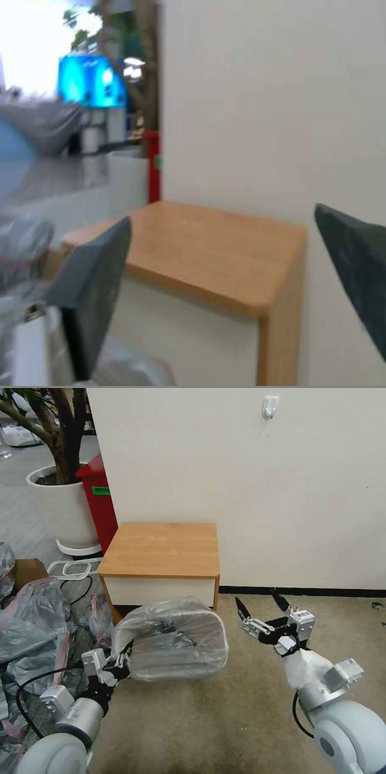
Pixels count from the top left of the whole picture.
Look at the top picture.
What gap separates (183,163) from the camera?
32.33 inches

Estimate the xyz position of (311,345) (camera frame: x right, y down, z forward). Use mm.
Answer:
(310, 300, 700)

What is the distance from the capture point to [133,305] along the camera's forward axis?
48.6 centimetres

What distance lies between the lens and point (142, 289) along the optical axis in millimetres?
470

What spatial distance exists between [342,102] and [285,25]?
189mm

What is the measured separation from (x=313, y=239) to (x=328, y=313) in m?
0.15

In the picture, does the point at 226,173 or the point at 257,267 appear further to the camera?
the point at 226,173

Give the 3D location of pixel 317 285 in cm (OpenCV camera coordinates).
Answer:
(31.1, 17.3, 67.5)

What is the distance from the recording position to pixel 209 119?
763mm

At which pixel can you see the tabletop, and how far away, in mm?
(202, 248), 525 mm

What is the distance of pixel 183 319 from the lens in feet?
1.43

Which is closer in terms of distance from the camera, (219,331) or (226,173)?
(219,331)

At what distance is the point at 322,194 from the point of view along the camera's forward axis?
64.4 cm

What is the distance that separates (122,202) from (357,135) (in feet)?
3.09

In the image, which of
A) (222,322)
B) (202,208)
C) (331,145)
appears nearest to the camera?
(222,322)

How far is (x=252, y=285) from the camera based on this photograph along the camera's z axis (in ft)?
1.35

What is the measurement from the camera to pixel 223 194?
0.77m

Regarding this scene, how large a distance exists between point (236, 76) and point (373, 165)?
0.36 meters
